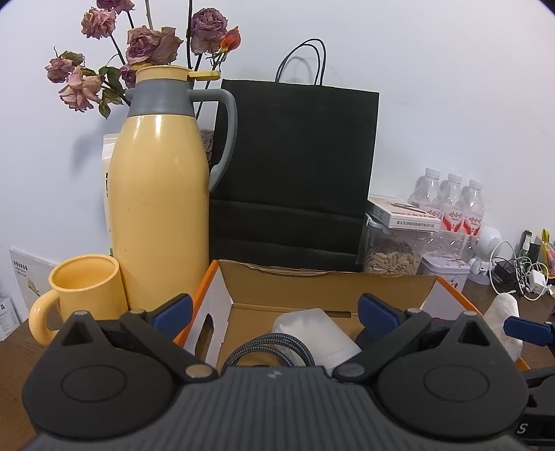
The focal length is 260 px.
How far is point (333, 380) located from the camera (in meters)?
0.057

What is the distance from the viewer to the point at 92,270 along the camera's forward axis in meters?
0.277

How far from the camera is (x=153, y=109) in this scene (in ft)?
0.823

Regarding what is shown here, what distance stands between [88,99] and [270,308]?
1.395ft

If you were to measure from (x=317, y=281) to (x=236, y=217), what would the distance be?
171 millimetres

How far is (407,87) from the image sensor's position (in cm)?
42.6

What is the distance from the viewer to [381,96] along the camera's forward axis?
17.31 inches

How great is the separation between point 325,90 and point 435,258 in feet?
1.189

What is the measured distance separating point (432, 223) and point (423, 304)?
0.418ft

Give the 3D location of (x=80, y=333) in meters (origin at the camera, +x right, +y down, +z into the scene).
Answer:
(-0.073, 0.038, 0.071)

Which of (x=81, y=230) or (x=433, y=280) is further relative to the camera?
(x=81, y=230)

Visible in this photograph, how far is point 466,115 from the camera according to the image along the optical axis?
42.6cm

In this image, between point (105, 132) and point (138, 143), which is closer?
point (138, 143)

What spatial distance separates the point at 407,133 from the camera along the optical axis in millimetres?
458

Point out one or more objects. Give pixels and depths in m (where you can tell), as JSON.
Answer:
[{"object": "cable", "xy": [274, 350]}, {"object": "cardboard box", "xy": [326, 284], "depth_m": 0.336}, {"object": "white pouch", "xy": [312, 330], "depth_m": 0.235}, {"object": "yellow jug", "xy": [160, 194], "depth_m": 0.265}]

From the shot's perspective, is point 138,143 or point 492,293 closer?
point 138,143

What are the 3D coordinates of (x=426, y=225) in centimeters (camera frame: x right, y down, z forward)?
(23.0, -0.9, 34.9)

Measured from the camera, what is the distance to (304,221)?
0.411 m
